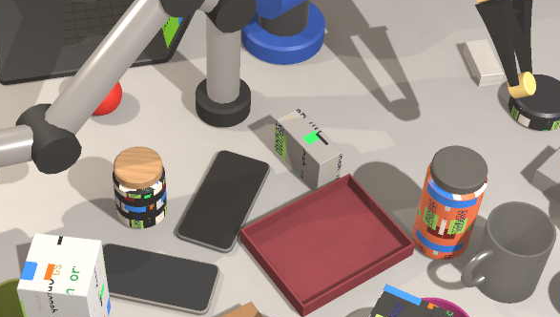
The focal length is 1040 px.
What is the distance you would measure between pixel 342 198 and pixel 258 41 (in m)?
0.285

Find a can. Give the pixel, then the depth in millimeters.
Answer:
(543, 105), 1442 millimeters

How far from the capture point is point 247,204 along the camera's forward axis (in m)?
1.338

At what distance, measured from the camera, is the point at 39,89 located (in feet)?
4.809

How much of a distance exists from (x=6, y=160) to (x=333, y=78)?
50.5 centimetres

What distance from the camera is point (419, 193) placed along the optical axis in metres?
1.375

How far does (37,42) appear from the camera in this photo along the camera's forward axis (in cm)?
151.0

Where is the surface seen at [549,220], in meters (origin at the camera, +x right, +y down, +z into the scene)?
(0.319, 0.073, 1.232)

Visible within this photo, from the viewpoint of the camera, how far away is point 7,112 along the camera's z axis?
1.435 meters

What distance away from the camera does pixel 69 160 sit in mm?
1250

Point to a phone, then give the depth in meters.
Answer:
[223,201], 1.340 meters

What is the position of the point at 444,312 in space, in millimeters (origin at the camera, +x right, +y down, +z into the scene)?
(158, 148, 1001)

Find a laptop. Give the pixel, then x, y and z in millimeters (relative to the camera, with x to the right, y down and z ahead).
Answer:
(73,0), at (-310, -238, 1571)

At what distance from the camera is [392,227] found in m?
1.319

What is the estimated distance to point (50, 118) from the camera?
123.1 centimetres
